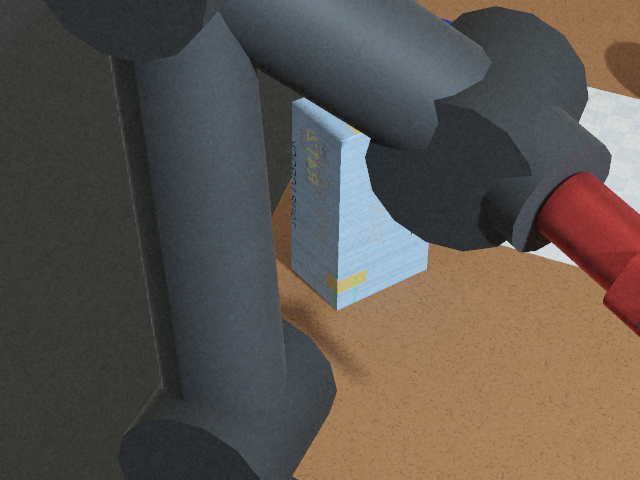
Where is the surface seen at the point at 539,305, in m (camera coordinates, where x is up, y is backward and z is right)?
(-0.053, -1.375, 0.178)

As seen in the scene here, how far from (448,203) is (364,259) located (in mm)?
387

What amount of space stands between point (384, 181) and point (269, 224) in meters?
0.071

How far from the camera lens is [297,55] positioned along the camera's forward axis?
89.0 cm

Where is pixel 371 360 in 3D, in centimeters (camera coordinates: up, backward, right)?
(-9.4, -132.1, 4.0)

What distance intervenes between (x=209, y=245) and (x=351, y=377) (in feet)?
1.273

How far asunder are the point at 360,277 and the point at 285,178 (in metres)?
1.388

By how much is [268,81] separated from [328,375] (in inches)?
75.34

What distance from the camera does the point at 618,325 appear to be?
4.453 ft

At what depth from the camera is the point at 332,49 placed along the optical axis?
0.891 meters

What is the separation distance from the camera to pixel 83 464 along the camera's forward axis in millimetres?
2238

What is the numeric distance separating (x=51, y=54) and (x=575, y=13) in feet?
4.882

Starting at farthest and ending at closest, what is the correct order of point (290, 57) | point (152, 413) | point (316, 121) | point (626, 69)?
point (626, 69) > point (316, 121) > point (152, 413) > point (290, 57)

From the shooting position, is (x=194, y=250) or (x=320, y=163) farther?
(x=320, y=163)

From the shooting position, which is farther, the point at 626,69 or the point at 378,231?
the point at 626,69

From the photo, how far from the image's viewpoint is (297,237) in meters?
1.377

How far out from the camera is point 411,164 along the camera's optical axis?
3.157ft

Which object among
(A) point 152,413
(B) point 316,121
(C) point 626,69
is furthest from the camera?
(C) point 626,69

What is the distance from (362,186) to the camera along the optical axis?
51.29 inches

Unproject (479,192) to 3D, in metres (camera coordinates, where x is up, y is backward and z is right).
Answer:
(0.027, -0.955, 0.090)

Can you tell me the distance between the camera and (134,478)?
1055mm

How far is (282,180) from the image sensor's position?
2.736 meters
